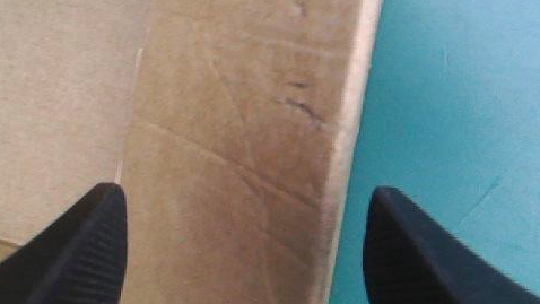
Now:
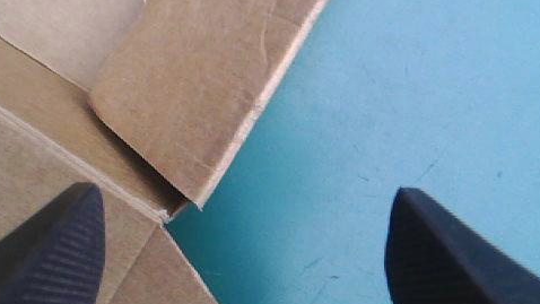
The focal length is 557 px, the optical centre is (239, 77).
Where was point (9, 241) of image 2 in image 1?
on the gripper
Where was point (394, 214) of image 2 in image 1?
on the gripper
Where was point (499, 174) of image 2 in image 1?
out of view
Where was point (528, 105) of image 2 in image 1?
out of view
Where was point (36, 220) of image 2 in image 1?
on the gripper
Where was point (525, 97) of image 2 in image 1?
out of view
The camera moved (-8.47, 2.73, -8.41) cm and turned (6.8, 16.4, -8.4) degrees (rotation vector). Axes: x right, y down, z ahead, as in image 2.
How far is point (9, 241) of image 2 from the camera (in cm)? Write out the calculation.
Same point in image 1: it moves with the camera, so can't triangulate
Depth by eye ≈ 9.2 cm
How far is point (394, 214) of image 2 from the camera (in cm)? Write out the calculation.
Same point in image 1: it moves with the camera, so can't triangulate
Depth by eye ≈ 11.6 cm
